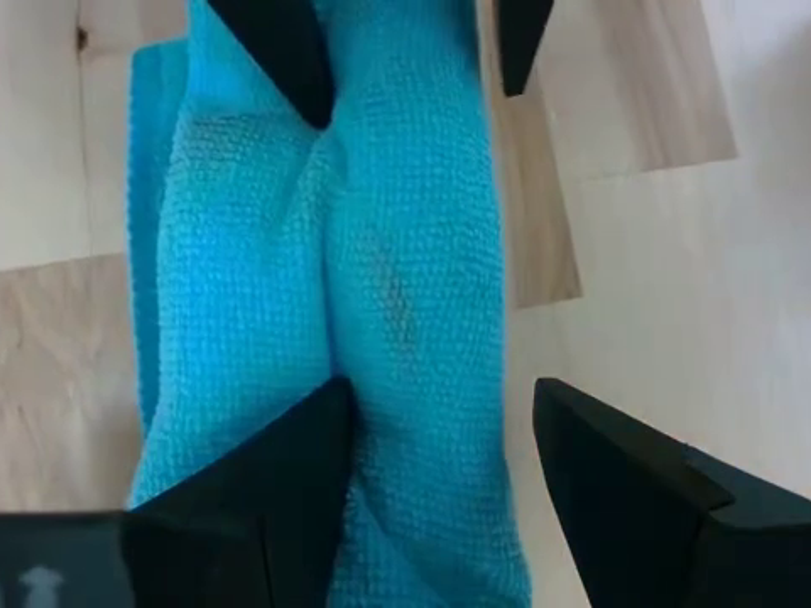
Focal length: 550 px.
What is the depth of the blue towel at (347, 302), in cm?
10.9
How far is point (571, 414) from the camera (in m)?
0.087
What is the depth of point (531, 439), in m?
0.115
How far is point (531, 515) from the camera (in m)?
0.113
